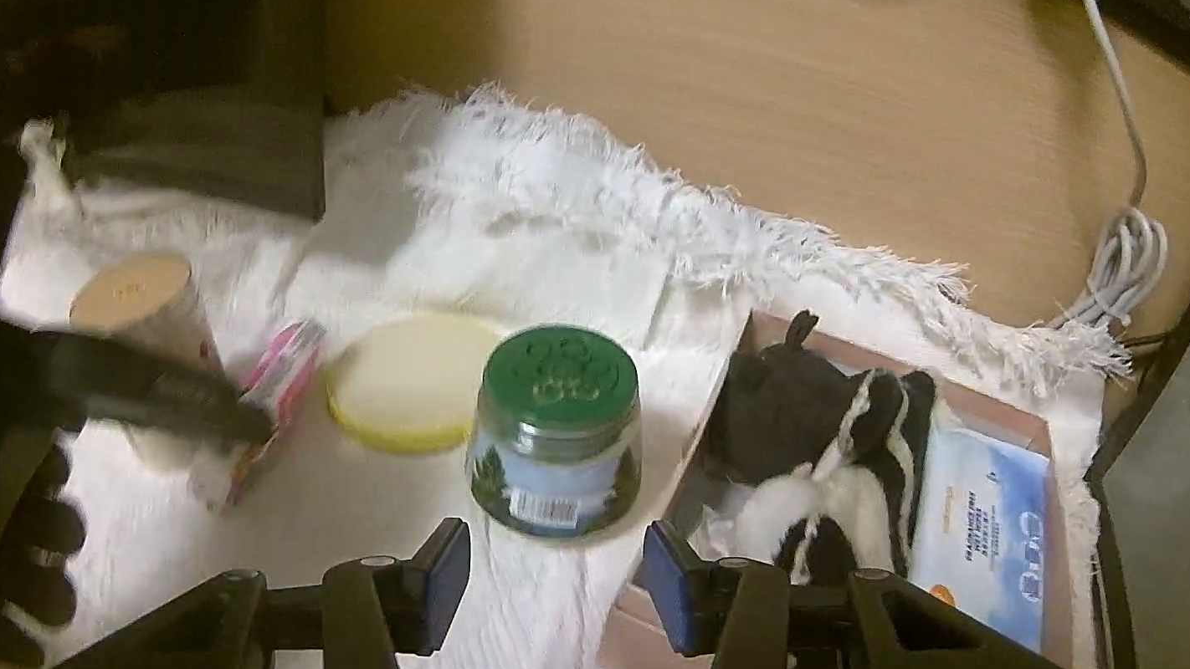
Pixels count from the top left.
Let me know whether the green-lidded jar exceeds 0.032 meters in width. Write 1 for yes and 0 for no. 1
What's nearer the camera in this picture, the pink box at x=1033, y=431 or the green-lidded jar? the green-lidded jar
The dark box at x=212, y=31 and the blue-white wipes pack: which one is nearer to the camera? the blue-white wipes pack
